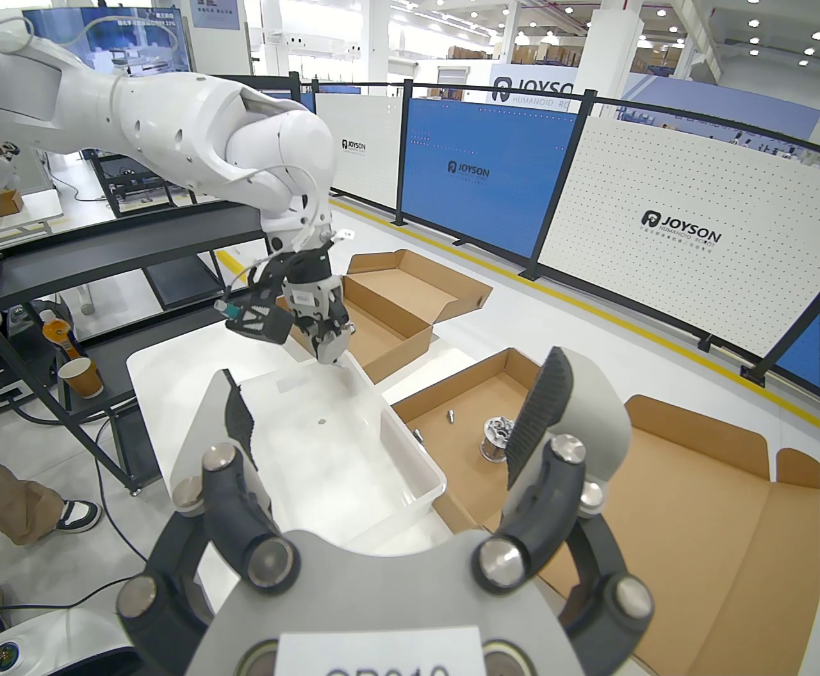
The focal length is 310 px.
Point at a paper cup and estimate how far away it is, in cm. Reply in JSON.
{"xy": [83, 376], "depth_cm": 72.5}
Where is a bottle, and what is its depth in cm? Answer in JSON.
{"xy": [60, 335], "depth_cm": 72.9}
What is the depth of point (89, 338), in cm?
86.6
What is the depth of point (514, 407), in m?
0.564
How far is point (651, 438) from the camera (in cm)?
43.2
